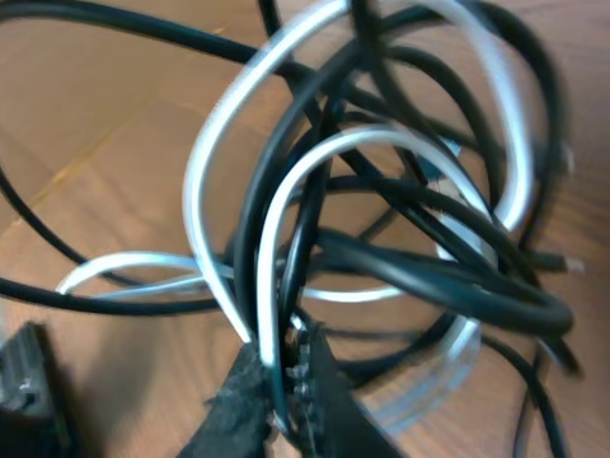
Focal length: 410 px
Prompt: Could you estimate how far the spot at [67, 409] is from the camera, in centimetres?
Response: The distance between the camera and the spot at [67, 409] comes out to 40.7cm.

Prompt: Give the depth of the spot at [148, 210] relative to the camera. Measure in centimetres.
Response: From the viewpoint of this photo, the spot at [148, 210] is 57.1cm away.

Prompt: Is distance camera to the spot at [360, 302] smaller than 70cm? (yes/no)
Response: yes

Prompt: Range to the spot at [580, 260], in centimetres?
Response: In camera coordinates, the spot at [580, 260] has a depth of 29.4cm.

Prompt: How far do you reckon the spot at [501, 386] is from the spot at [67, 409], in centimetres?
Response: The spot at [501, 386] and the spot at [67, 409] sit about 40.3cm from each other.

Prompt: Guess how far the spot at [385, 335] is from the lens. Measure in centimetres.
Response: From the viewpoint of this photo, the spot at [385, 335] is 31.8cm away.

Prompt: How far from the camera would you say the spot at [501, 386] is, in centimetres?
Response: From the viewpoint of this photo, the spot at [501, 386] is 26.8cm away.

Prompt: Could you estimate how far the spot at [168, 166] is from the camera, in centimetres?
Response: The spot at [168, 166] appears at a camera distance of 62.3cm.

